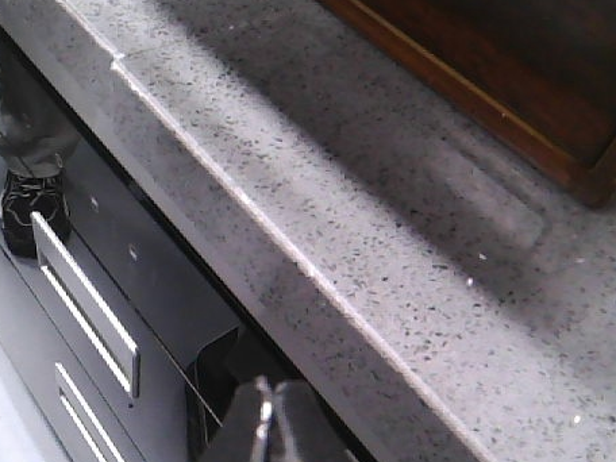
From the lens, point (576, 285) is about 0.247 meters away.
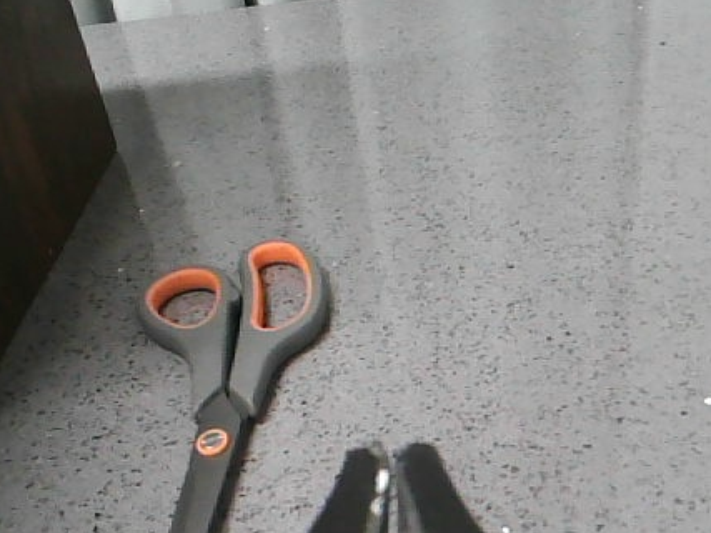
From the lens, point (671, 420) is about 0.260 meters away.
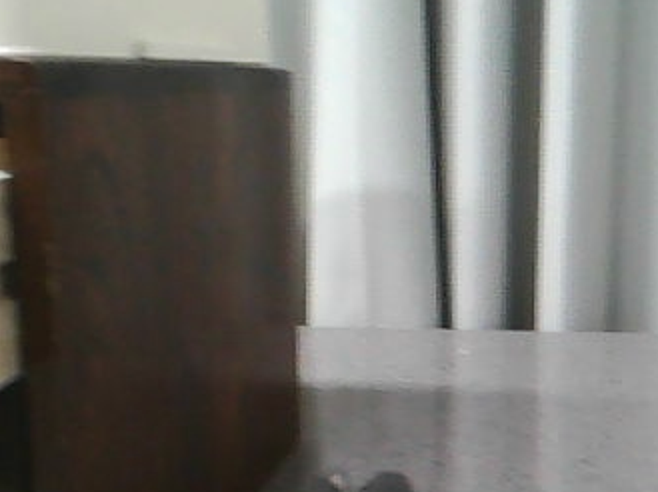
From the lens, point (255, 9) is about 0.484 meters away.
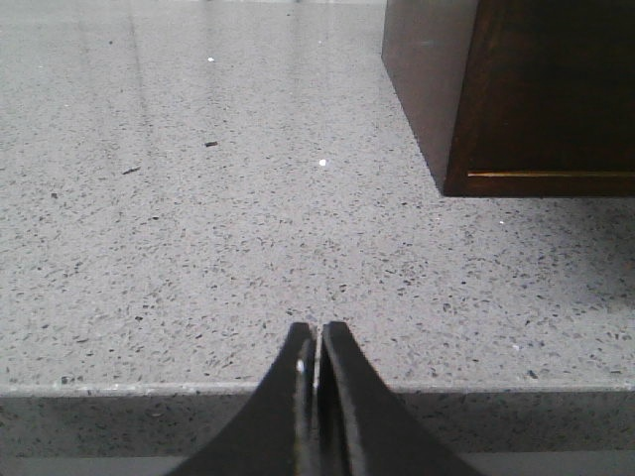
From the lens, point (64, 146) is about 0.305 meters away.
